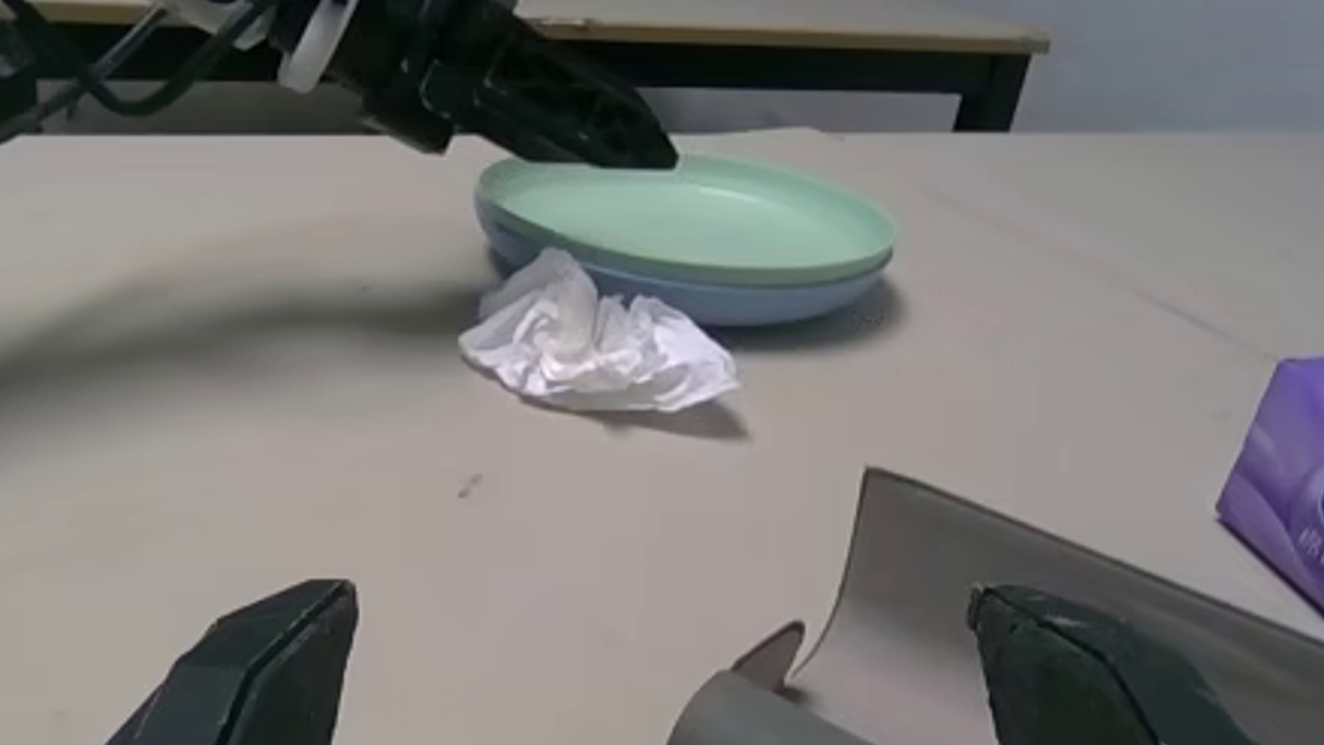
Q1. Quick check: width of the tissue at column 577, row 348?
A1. 4.5 centimetres

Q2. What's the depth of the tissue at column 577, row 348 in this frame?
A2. 41.3 centimetres

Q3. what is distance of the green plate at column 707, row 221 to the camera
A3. 57.0 centimetres

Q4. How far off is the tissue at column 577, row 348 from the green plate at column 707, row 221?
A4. 19.0 centimetres

